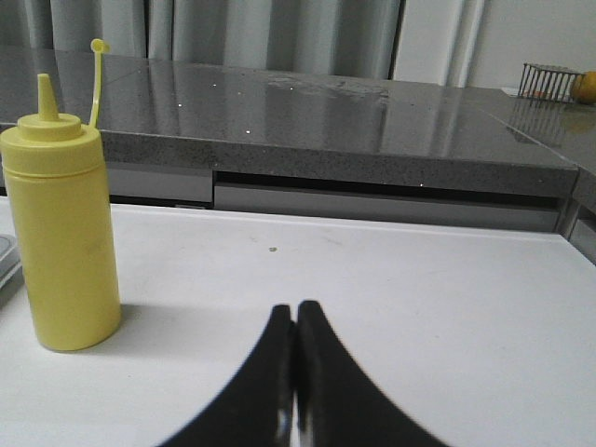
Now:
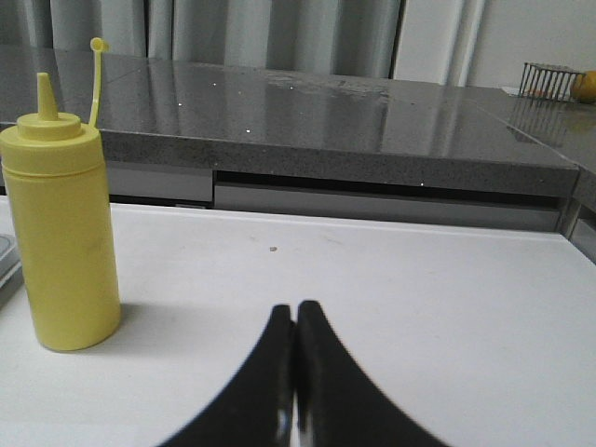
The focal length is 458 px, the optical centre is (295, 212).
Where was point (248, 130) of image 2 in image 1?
[247, 131]
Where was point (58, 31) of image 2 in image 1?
[58, 32]
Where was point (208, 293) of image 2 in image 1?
[207, 294]
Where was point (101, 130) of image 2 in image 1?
[102, 131]
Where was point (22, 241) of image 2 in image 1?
[23, 241]
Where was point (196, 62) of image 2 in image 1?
[196, 63]
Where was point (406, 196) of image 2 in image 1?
[406, 197]
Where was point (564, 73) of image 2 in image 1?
[564, 73]
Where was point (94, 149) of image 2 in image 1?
[94, 150]
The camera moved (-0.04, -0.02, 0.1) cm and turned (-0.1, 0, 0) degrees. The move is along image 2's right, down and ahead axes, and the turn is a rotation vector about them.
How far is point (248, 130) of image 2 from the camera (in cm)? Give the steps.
In image 1: (247, 131)
Lens distortion: small
With the camera's turn undone = (247, 131) rotated by (0.1, 0, 0) degrees = (247, 130)
Shift in x = 247 − 248 = -1 px, too small to triangulate
Estimated depth ≈ 59.9 cm
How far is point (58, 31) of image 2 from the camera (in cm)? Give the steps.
In image 1: (58, 32)
Lens distortion: small
With the camera's turn undone = (58, 32) rotated by (0.1, 0, 0) degrees = (58, 31)
Shift in x = 58 − 58 = 0 px, too small to triangulate
Estimated depth ≈ 108.0 cm
